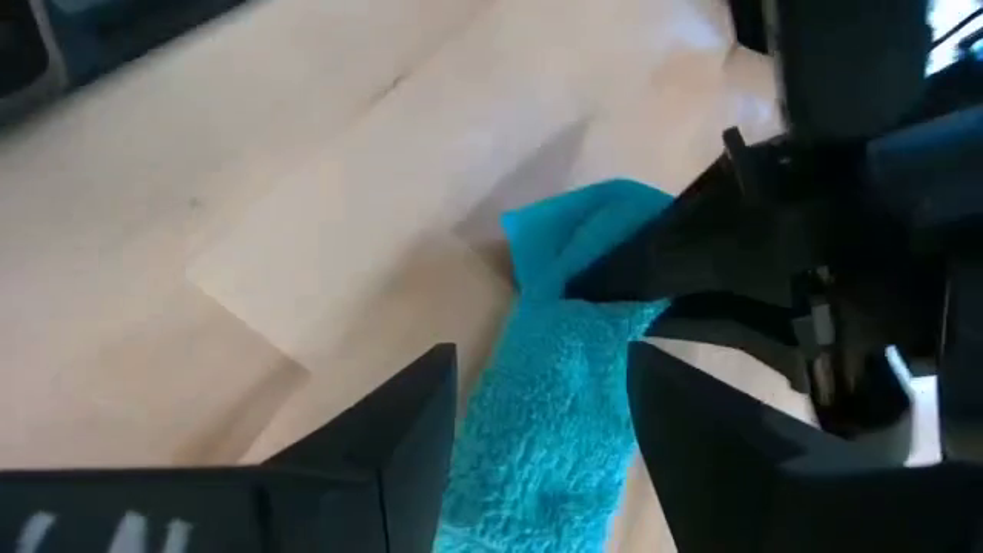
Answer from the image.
Input: How far ahead of the fingertips is the blue towel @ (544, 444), measured along the gripper's pointing direction? (Unit: millimetres)
Output: 40 millimeters
Input: Side offset from my fingertips to the blue towel? (Unit: millimetres)
Output: 6 millimeters to the right
Input: Check the wrist cam and decide if the hand goes up or down to aim at the blue towel.
Output: down
